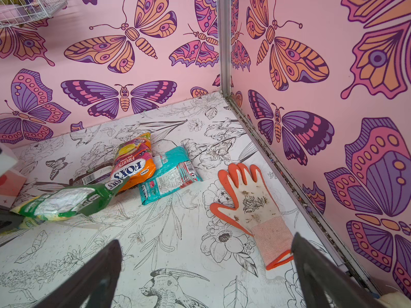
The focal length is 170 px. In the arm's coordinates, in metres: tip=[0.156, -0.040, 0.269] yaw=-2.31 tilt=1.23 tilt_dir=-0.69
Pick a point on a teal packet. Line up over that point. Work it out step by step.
Teal packet: pixel (167, 175)
Spot straight below the gripper: (227, 301)
Error right in the image ≈ -0.128 m
Error up in the image ≈ 0.231 m
Image right, in the arm's axes = (cos(yaw), sin(yaw)) = (cos(-2.31), sin(-2.31)) = (-0.674, -0.739)
Image up, in the arm's axes = (-sin(yaw), cos(yaw)) = (0.739, -0.674)
Move = error right × image right + error up × image up = -0.128 × (-0.674, -0.739) + 0.231 × (0.739, -0.674) = (0.257, -0.061) m
Target = tip + move = (0.156, -0.040) + (0.257, -0.061) = (0.413, -0.101) m
Distance to move = √(0.257² + (-0.061)²) = 0.264 m
Lined up already (within 0.02 m)? 0.264 ≥ 0.02, so no
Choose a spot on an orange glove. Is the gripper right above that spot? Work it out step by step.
Orange glove: pixel (249, 203)
Spot straight below the gripper: (227, 301)
Error right in the image ≈ 0.062 m
Error up in the image ≈ 0.150 m
Image right, in the arm's axes = (cos(yaw), sin(yaw)) = (cos(-2.31), sin(-2.31)) = (-0.674, -0.739)
Image up, in the arm's axes = (-sin(yaw), cos(yaw)) = (0.739, -0.674)
Move = error right × image right + error up × image up = 0.062 × (-0.674, -0.739) + 0.150 × (0.739, -0.674) = (0.069, -0.147) m
Target = tip + move = (0.156, -0.040) + (0.069, -0.147) = (0.225, -0.187) m
Distance to move = √(0.069² + (-0.147)²) = 0.162 m
Lined up (within 0.02 m)? 0.162 ≥ 0.02, so no
